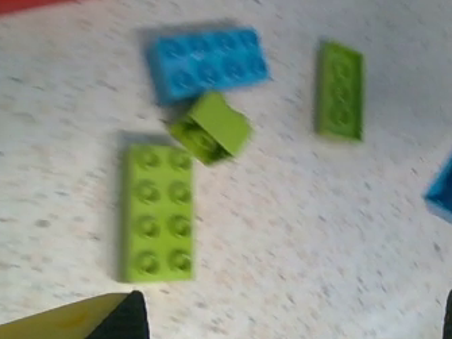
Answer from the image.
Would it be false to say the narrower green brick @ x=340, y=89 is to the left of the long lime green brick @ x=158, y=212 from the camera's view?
yes
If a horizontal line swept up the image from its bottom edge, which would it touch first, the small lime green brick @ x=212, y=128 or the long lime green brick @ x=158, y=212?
the long lime green brick
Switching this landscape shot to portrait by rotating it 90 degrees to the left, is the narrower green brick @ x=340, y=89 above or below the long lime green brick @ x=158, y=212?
above
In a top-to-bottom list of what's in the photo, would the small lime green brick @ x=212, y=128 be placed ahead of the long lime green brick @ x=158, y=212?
yes
